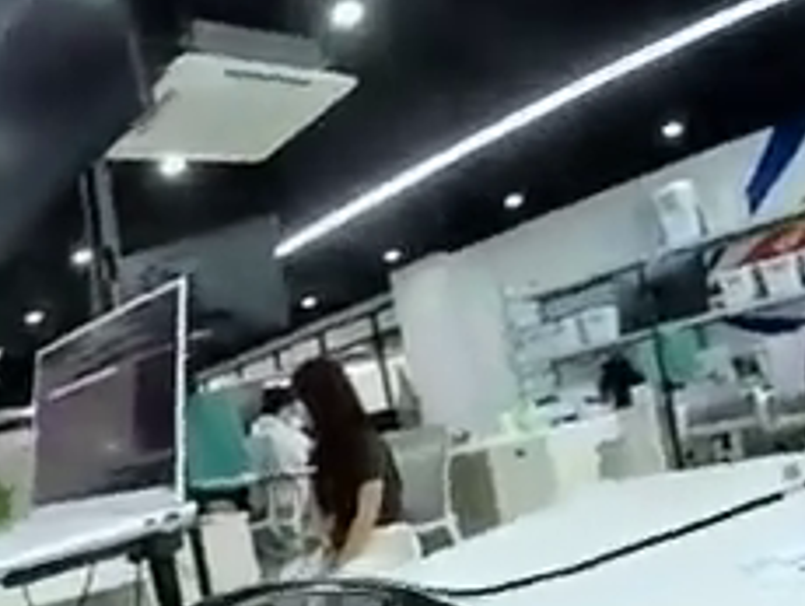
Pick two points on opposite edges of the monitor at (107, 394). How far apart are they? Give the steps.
Real span ~ 22.1 cm
Edge pixels: (104, 494), (111, 312)
Apparent span = sqrt((111 - 104)**2 + (494 - 312)**2) = 182 px
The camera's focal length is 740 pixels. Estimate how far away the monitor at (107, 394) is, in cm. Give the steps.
Depth = focal length * real span / apparent span = 740 * 22.1 / 182 = 89.9 cm
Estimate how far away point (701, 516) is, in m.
0.724
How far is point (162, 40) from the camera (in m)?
2.955
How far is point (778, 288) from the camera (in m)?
4.299
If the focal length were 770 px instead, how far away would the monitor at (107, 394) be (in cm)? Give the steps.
Depth = focal length * real span / apparent span = 770 * 22.1 / 182 = 93.5 cm
